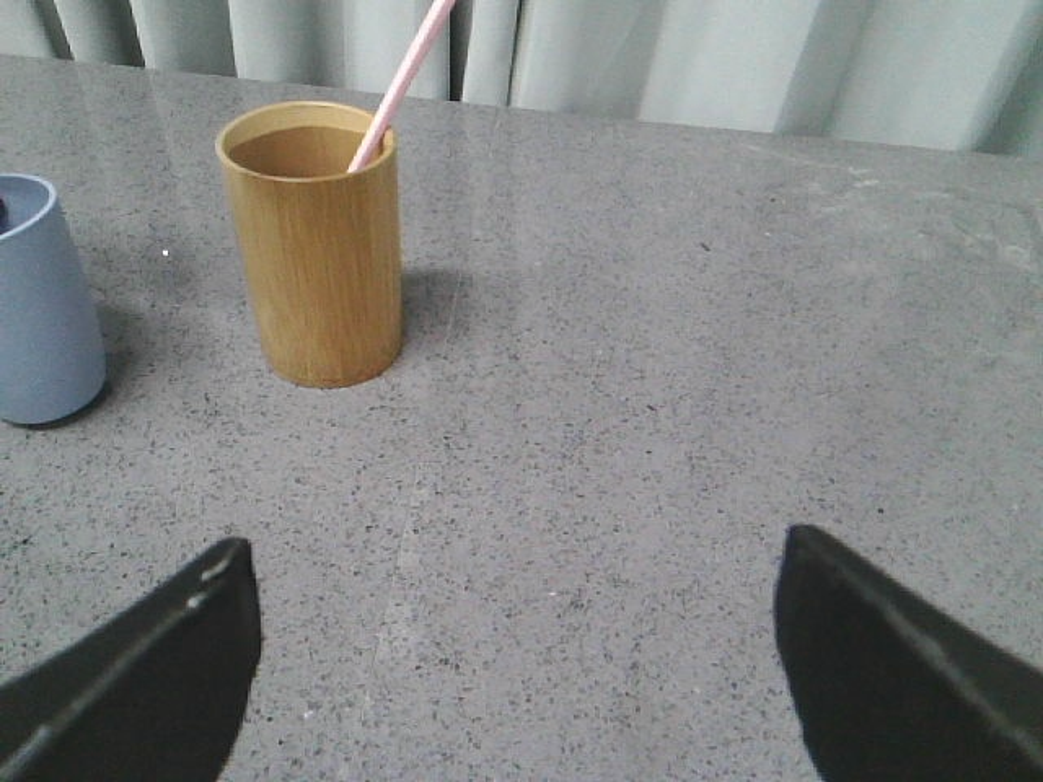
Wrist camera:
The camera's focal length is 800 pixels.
**More than 10 cm wide: is that true of the bamboo cup near (316, 227)? (yes/no)**
no

**How far is the bamboo cup near (316, 227) away from the blue cup near (52, 354)? Round it.**
14 cm

**Distance of the bamboo cup near (316, 227) from the lens? Round it.**
37 cm

**Check the length of the bamboo cup near (316, 227). Round it.**
15 cm

**Estimate depth: the blue cup near (52, 354). Round it.**
37 cm

